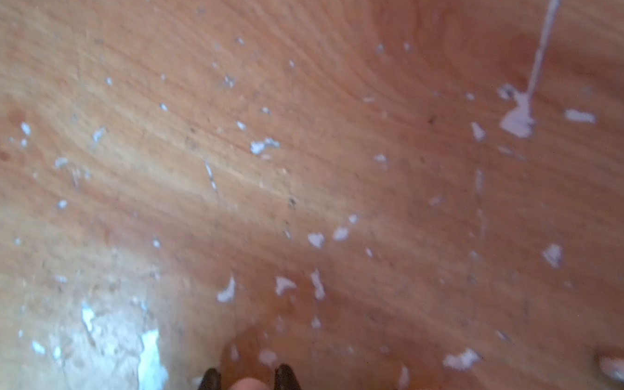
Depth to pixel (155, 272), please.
approx. 0.090 meters
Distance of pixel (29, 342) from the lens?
approx. 0.081 meters
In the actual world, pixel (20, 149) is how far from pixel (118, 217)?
approx. 0.036 meters
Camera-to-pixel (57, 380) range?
approx. 0.083 meters
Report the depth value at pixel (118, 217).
approx. 0.087 meters
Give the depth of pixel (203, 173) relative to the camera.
approx. 0.094 meters
